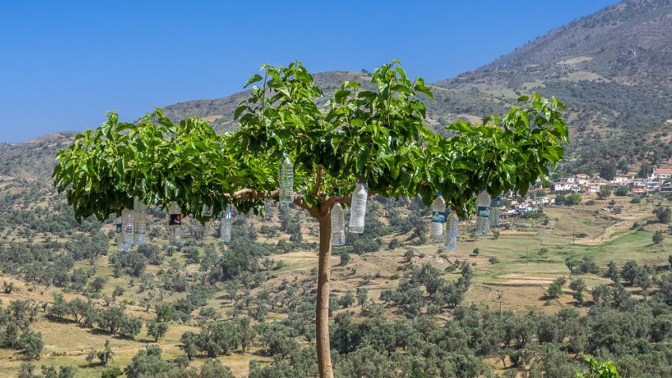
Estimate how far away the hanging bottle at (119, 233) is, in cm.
736.7
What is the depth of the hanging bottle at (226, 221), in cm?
758.6
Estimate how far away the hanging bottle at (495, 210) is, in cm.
741.0
